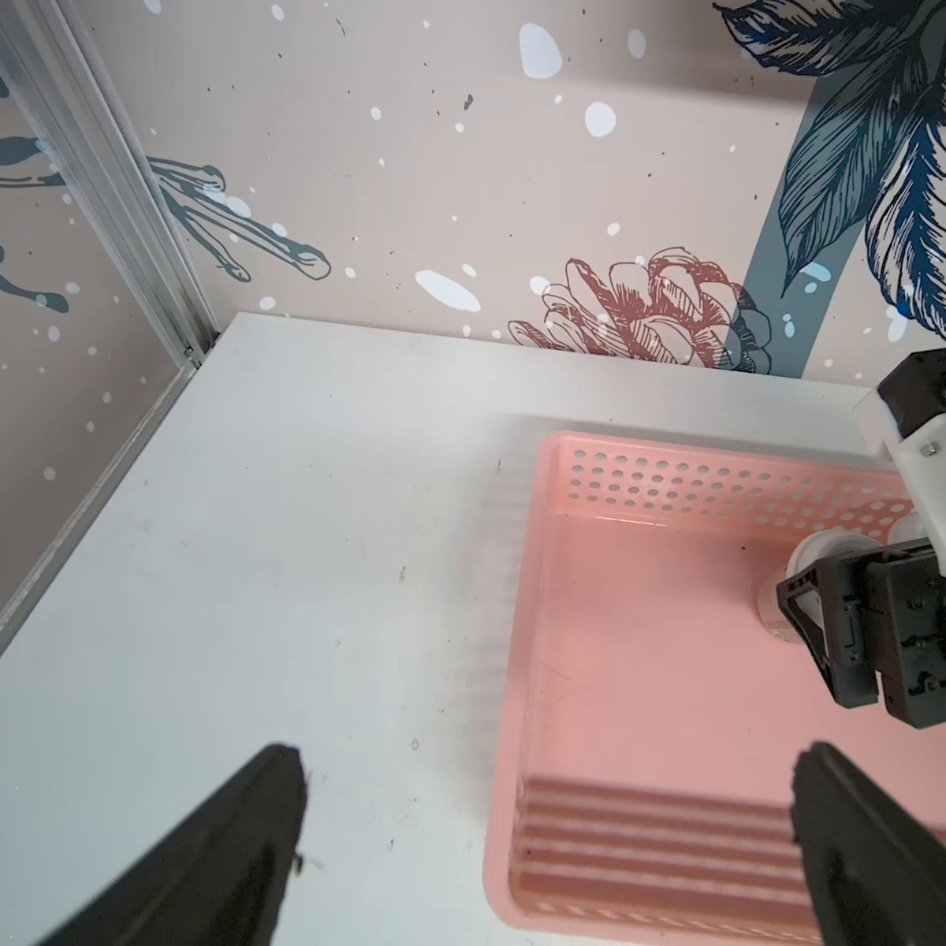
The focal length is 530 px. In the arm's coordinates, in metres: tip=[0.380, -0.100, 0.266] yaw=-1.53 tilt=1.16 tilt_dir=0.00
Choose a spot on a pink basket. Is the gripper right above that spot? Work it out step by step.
Pink basket: at (666, 711)
Going straight down, the gripper lands at: (518, 860)
Offset right in the picture ≈ 0.095 m
Offset up in the picture ≈ 0.079 m
Picture right, in the arm's axes = (cos(yaw), sin(yaw)) = (cos(-1.53), sin(-1.53)) = (0.041, -0.999)
Picture up, in the arm's axes = (-sin(yaw), cos(yaw)) = (0.999, 0.041)
Move = offset right × picture right + offset up × picture up = 0.095 × (0.041, -0.999) + 0.079 × (0.999, 0.041) = (0.083, -0.092) m
Goal = tip + move = (0.380, -0.100) + (0.083, -0.092) = (0.463, -0.192) m
Distance to move = √(0.083² + (-0.092)²) = 0.124 m
Lined up (within 0.02 m)? 0.124 ≥ 0.02, so no
